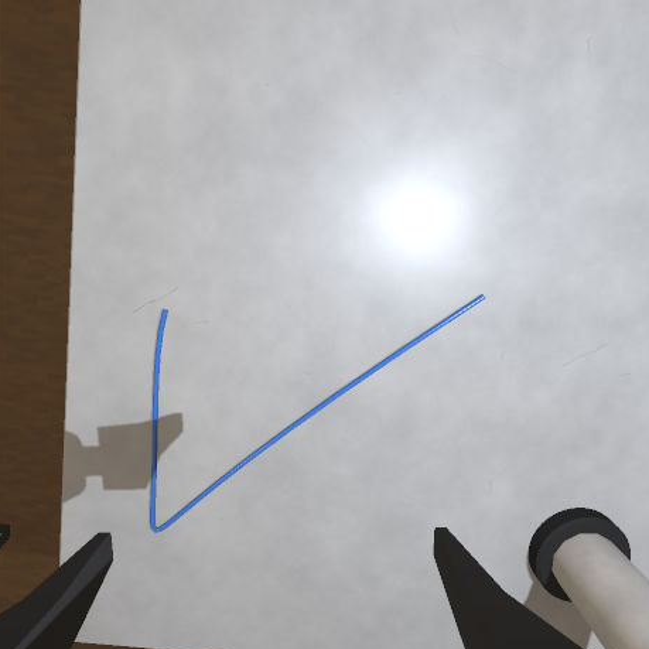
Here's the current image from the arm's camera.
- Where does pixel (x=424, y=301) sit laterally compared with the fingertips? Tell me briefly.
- Just about 11.4 cm to the right.
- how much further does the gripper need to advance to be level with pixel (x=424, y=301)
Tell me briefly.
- Approximately 29.9 cm.
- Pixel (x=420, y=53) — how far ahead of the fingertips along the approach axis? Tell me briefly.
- Approx. 30.0 cm.
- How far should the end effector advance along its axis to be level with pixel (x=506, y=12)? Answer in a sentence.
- It's 30.1 cm.
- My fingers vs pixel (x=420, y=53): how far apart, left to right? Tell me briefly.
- Probably 10.2 cm to the right.
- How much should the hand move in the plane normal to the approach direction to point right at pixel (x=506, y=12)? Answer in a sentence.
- Go 16.8 cm to the right and 25.6 cm up.
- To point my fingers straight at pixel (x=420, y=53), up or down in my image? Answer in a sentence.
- Move up in the image.
